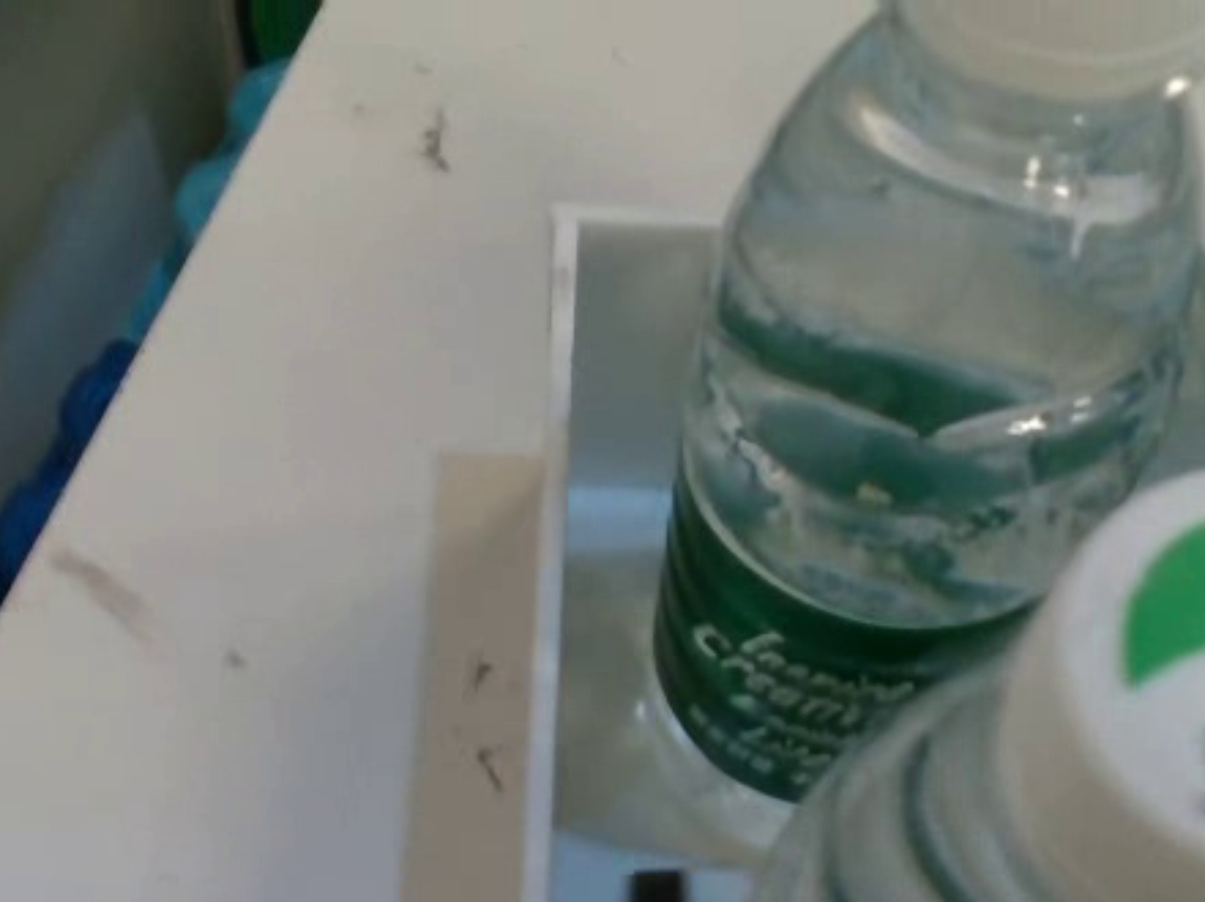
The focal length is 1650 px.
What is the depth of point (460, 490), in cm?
33.6
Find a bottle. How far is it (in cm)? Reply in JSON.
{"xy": [938, 367], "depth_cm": 18.1}
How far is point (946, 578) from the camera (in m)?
0.206
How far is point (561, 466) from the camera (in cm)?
24.8
